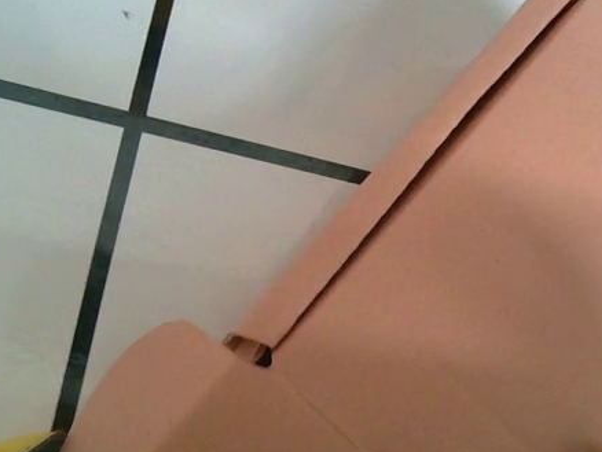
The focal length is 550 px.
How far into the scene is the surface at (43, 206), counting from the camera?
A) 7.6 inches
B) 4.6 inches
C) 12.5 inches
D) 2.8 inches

B) 4.6 inches

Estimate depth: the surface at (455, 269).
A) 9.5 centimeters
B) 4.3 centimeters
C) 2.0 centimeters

A) 9.5 centimeters

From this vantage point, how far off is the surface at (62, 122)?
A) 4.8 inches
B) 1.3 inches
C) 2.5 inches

A) 4.8 inches

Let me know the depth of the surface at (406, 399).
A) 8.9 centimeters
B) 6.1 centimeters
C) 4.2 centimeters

A) 8.9 centimeters

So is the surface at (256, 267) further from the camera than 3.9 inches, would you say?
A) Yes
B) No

A) Yes

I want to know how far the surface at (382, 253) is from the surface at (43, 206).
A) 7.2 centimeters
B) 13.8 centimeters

A) 7.2 centimeters

